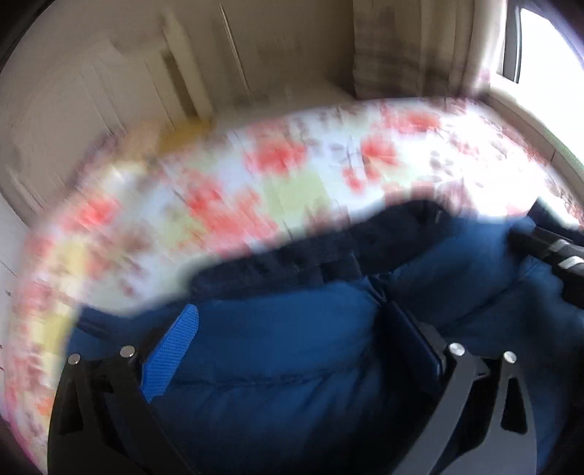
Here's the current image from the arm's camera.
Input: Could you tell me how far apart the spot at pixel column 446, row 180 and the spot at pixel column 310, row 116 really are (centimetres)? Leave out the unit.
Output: 20.6
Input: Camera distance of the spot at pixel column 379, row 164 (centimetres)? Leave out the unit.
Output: 20.8
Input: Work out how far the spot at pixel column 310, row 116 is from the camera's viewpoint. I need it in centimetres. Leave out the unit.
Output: 29.0
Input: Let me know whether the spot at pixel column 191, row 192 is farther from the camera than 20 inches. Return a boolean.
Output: false
